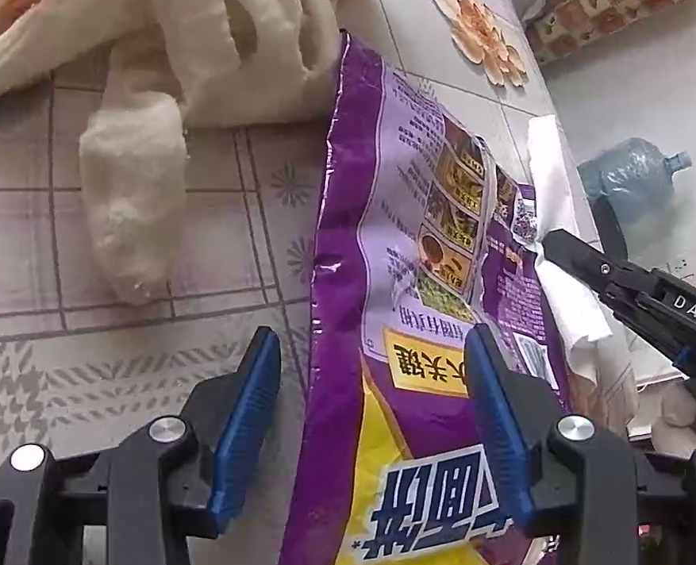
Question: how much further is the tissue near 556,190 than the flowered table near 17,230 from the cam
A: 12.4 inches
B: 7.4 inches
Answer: B

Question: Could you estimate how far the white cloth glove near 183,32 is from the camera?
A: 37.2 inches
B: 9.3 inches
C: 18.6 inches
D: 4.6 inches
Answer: D

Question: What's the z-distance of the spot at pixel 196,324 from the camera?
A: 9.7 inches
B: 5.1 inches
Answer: B

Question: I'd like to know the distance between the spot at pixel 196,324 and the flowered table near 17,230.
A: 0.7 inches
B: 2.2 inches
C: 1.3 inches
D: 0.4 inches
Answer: B

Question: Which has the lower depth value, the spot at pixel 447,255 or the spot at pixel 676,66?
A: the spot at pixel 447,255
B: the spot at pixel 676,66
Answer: A

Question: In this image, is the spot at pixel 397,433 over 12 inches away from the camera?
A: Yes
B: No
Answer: B

